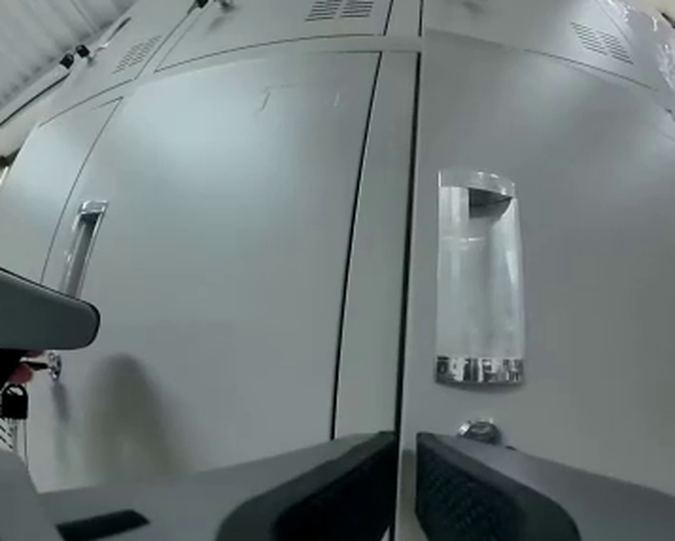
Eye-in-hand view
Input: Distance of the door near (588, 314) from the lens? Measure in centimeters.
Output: 11.3
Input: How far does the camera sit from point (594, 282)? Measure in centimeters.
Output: 11.8
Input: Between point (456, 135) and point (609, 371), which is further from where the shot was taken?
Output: point (456, 135)
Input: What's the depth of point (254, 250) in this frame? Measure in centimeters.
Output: 16.5
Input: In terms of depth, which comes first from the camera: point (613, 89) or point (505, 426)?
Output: point (505, 426)
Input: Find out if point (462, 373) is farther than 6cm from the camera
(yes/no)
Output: Yes
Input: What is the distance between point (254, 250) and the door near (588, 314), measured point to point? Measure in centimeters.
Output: 19.0
